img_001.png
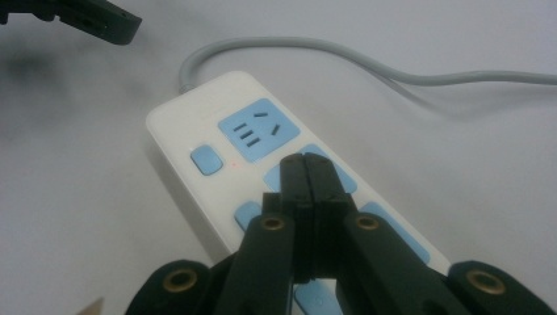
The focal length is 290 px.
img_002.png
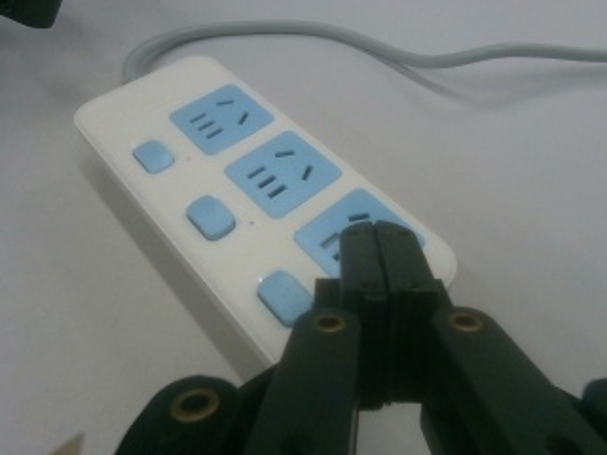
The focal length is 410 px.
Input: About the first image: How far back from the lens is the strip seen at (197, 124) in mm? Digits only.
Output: 158
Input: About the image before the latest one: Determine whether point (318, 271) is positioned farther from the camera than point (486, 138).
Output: No
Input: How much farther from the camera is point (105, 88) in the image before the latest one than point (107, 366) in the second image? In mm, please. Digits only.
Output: 58
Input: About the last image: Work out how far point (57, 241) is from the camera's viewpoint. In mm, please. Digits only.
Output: 183
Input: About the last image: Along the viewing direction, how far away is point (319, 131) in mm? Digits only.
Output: 215
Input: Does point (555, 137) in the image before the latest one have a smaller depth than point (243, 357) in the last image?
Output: No
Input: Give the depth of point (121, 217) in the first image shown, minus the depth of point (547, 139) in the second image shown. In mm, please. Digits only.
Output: -48
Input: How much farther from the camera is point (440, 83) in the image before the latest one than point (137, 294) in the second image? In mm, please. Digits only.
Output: 25
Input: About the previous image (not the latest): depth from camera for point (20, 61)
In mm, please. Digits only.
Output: 224
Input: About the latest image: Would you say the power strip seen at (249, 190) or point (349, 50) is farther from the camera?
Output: point (349, 50)
